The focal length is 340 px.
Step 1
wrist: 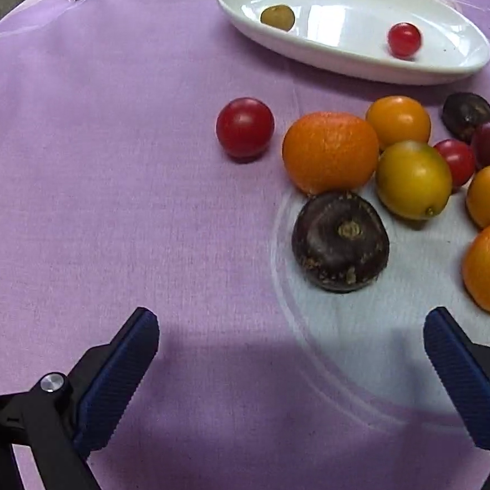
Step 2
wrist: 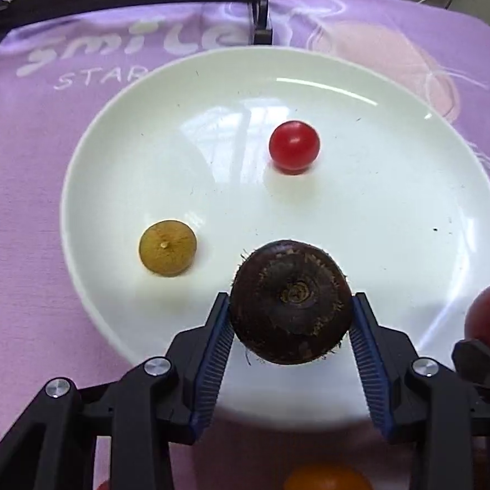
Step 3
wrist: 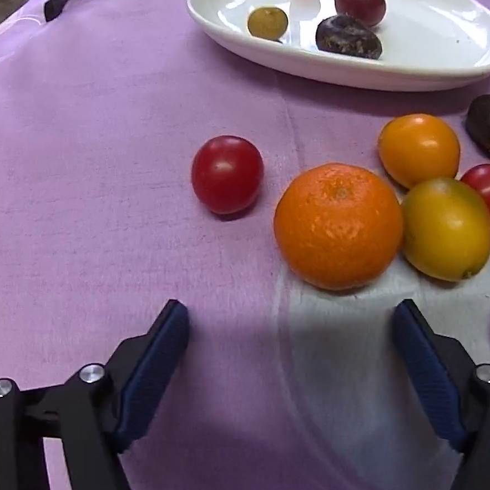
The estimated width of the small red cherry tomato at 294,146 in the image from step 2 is 30 millimetres.
